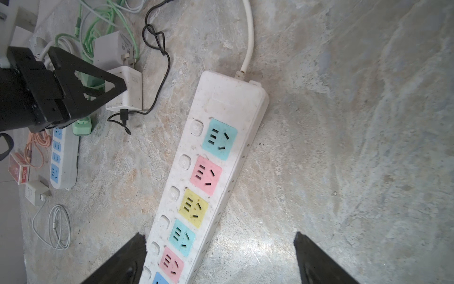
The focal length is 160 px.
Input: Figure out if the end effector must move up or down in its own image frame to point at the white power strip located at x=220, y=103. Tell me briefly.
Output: Up, as the camera sees it.
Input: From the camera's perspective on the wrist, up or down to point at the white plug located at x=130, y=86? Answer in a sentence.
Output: Go up to aim at the white plug located at x=130, y=86.
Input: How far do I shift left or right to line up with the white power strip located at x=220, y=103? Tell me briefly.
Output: Maybe 0.1 cm left.
